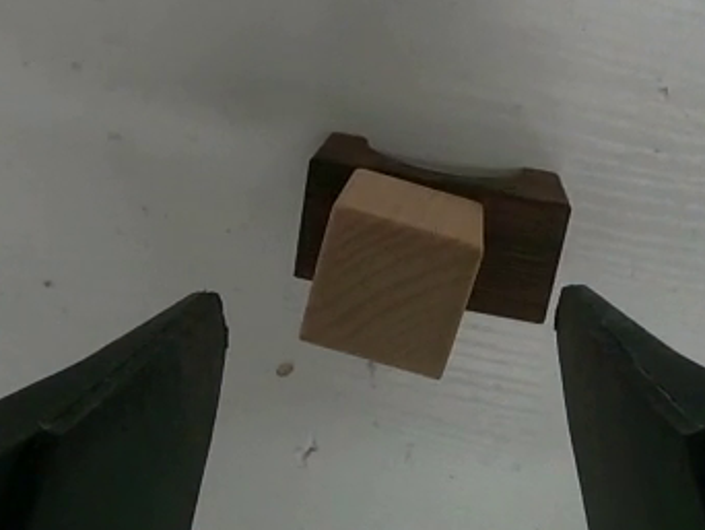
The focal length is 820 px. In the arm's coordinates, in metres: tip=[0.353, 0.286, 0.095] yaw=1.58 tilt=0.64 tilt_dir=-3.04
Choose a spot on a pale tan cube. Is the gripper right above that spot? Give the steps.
Pale tan cube: at (394, 271)
Spot straight below the gripper: (394, 290)
Offset right in the picture ≈ 0.000 m
Offset up in the picture ≈ 0.004 m
Picture right, in the arm's axes = (cos(yaw), sin(yaw)) = (cos(1.58), sin(1.58)) = (-0.009, 1.000)
Picture up, in the arm's axes = (-sin(yaw), cos(yaw)) = (-1.000, -0.009)
Move = offset right × picture right + offset up × picture up = 0.000 × (-0.009, 1.000) + 0.004 × (-1.000, -0.009) = (-0.004, 0.000) m
Target = tip + move = (0.353, 0.286) + (-0.004, 0.000) = (0.349, 0.286) m
Distance to move = √((-0.004)² + 0.000²) = 0.004 m
Lined up (within 0.02 m)? 0.004 < 0.02, so yes
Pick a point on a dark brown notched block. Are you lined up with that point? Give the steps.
Dark brown notched block: at (526, 240)
Spot straight below the gripper: (394, 290)
Offset right in the picture ≈ 0.026 m
Offset up in the picture ≈ 0.002 m
Picture right, in the arm's axes = (cos(yaw), sin(yaw)) = (cos(1.58), sin(1.58)) = (-0.009, 1.000)
Picture up, in the arm's axes = (-sin(yaw), cos(yaw)) = (-1.000, -0.009)
Move = offset right × picture right + offset up × picture up = 0.026 × (-0.009, 1.000) + 0.002 × (-1.000, -0.009) = (-0.002, 0.026) m
Target = tip + move = (0.353, 0.286) + (-0.002, 0.026) = (0.351, 0.312) m
Distance to move = √((-0.002)² + 0.026²) = 0.026 m
Lined up (within 0.02 m)? 0.026 ≥ 0.02, so no
